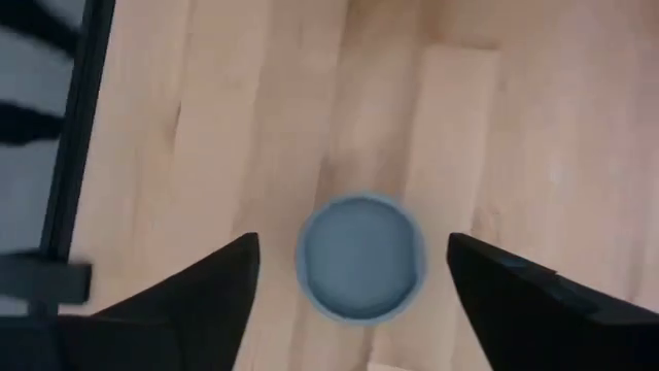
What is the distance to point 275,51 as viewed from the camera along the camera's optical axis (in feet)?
0.646

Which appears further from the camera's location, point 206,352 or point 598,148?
point 598,148

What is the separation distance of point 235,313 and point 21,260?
0.620 ft

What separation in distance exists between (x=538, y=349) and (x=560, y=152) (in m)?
0.156

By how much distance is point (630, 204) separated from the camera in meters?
0.182

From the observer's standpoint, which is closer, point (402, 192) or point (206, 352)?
point (206, 352)

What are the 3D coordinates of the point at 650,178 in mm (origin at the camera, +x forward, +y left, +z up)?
(182, -178, 5)

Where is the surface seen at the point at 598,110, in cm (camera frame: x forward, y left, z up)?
(18.5, -15.3, 4.4)

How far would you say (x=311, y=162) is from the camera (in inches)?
7.59

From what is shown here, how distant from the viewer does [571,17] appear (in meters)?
0.189

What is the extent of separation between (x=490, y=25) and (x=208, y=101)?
171mm

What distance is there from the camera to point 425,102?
19.1 centimetres

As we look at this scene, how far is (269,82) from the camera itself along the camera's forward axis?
0.196 meters

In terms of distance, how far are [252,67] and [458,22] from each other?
123mm

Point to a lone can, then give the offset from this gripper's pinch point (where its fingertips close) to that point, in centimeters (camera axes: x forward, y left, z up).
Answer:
[359, 256], offset (4.9, -0.5, -1.4)

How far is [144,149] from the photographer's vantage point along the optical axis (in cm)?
19.9

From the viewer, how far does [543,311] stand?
66 mm
